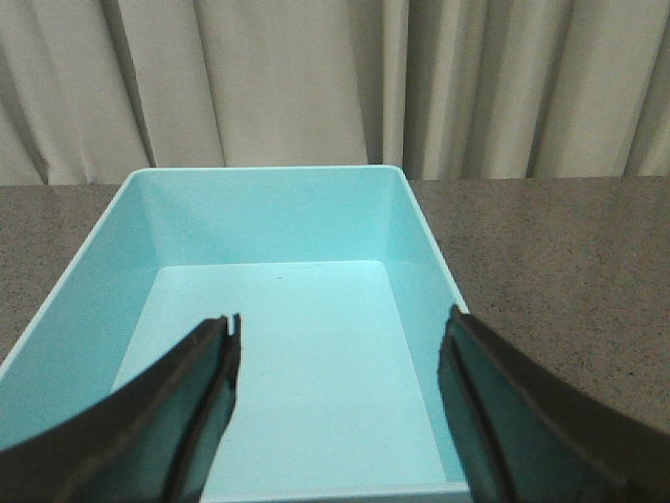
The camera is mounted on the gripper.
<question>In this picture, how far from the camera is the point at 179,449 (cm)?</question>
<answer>8.7 cm</answer>
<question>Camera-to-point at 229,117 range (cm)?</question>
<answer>64.6 cm</answer>
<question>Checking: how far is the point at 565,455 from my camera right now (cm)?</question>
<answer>6.8 cm</answer>
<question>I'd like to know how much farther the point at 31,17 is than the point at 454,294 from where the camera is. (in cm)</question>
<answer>26.8 cm</answer>
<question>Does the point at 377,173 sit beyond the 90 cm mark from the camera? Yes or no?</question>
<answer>No</answer>
